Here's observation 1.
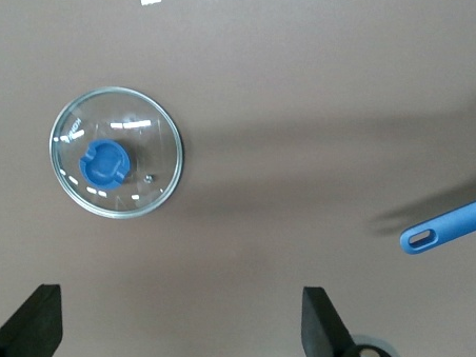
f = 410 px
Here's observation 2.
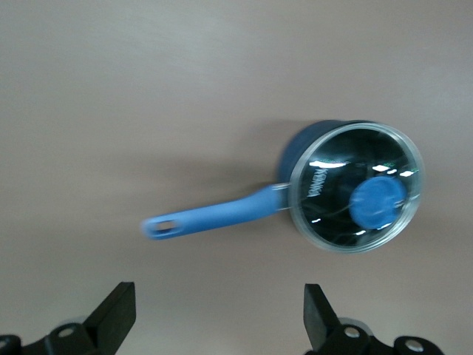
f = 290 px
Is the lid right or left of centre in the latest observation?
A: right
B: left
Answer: A
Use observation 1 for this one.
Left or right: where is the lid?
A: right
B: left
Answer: B
